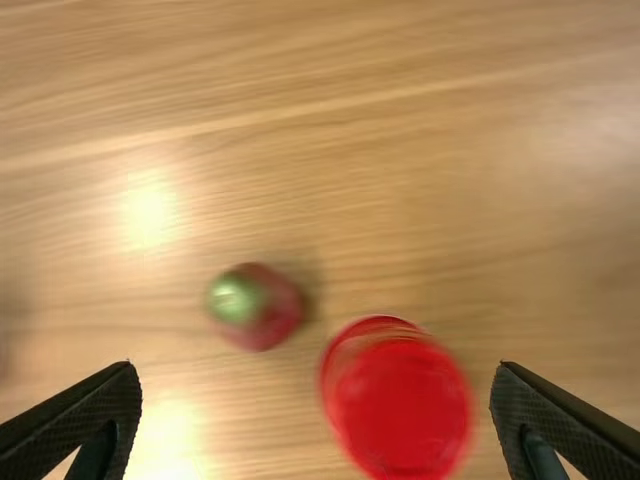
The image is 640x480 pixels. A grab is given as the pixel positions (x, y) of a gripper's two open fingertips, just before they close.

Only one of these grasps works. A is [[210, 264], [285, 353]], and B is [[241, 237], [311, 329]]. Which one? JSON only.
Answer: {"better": "A", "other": "slips"}

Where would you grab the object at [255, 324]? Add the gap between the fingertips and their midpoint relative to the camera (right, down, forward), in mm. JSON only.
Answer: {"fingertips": [[188, 319], [313, 293]], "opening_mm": 83, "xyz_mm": [-40, 42, 249]}

